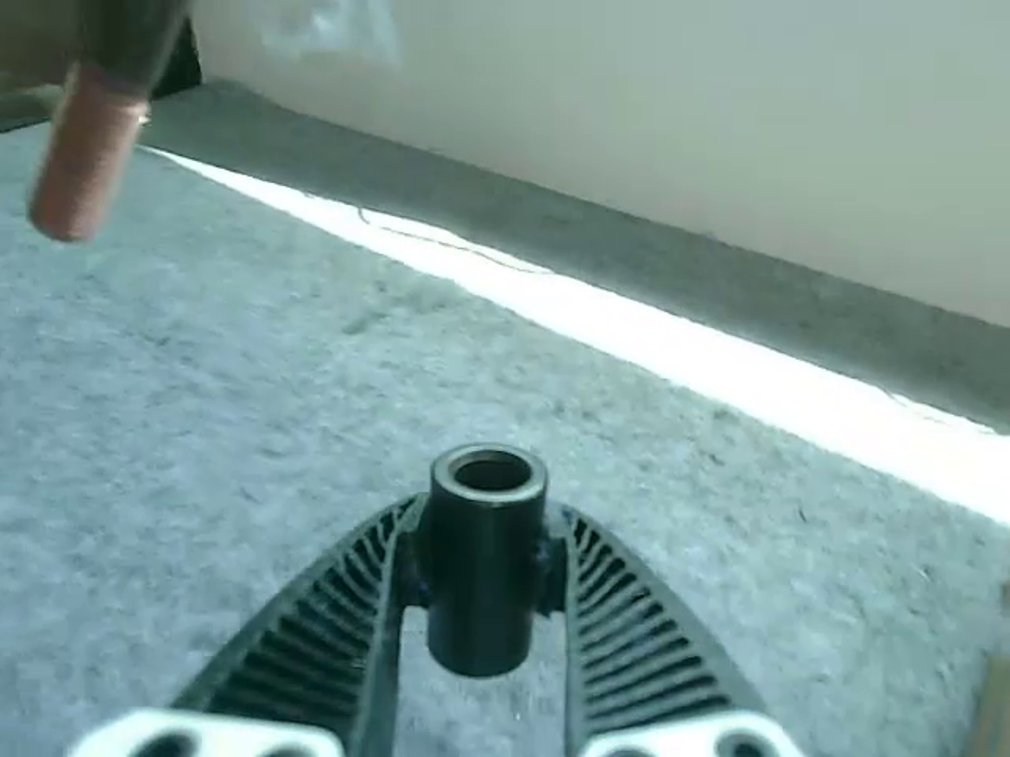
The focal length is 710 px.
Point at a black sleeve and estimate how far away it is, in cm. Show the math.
Position in the image: (485, 536)
Edges: (482, 443), (482, 675)
Apparent span = 675 − 443 = 232 px
True span ≈ 3.8 cm
Distance from the camera = focal length × true span / apparent span = 710 × 3.8 / 232 = 11.6 cm
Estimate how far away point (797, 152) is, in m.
0.435
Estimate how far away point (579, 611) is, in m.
0.096
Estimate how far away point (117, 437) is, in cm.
30.6
